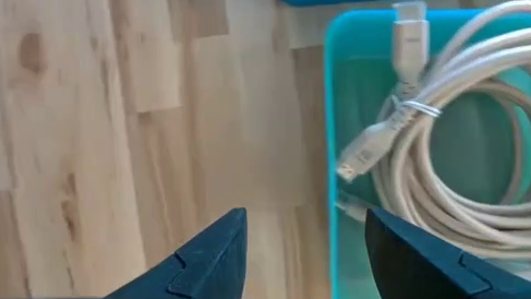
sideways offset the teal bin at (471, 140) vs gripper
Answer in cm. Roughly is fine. 14 centimeters to the right
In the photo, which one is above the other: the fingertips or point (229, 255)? the fingertips
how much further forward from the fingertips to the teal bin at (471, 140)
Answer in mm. 161 millimeters
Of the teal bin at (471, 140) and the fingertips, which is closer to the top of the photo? the teal bin at (471, 140)
